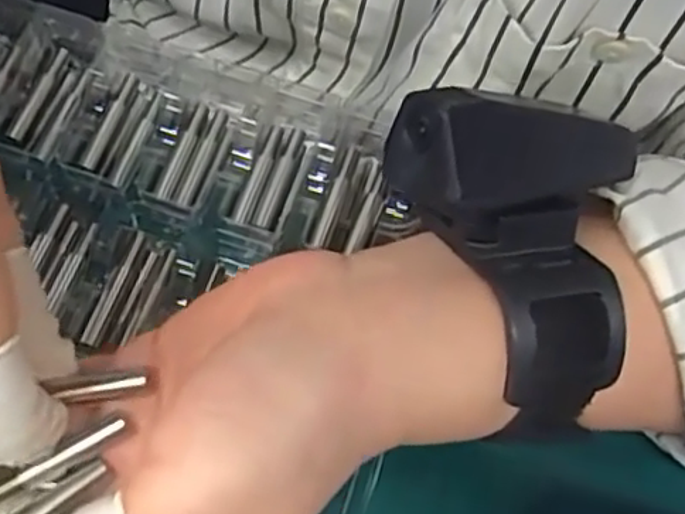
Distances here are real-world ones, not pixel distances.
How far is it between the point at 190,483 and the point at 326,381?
1.46 inches

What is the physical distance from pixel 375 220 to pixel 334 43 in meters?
0.09

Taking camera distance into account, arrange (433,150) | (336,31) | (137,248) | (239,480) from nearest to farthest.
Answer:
(239,480) < (433,150) < (137,248) < (336,31)

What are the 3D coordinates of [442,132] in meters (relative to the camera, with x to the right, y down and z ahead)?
(0.024, -0.031, 0.200)

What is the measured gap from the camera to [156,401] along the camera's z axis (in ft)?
0.72

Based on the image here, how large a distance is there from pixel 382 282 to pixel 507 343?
34mm

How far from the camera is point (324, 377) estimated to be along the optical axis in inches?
7.27

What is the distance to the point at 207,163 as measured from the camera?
298 millimetres

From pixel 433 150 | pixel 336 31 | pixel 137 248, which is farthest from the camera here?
pixel 336 31

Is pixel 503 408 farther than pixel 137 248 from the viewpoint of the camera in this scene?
No

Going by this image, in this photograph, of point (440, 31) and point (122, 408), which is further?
point (440, 31)

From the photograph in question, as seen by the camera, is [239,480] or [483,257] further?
[483,257]

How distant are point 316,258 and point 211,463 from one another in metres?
0.07

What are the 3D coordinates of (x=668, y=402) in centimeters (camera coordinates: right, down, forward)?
(9.1, 4.1, 22.7)

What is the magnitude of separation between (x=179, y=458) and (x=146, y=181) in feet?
0.46

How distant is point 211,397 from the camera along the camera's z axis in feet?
0.60

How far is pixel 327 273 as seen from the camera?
0.685 ft

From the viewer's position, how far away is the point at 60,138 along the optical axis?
297 millimetres

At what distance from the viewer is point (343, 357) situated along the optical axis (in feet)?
0.62

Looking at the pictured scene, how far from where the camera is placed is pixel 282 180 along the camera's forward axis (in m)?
0.30

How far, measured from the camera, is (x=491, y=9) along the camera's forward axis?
266 mm

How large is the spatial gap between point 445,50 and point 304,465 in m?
0.17

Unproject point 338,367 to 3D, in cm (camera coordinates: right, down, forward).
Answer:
(-0.1, 2.5, 18.7)
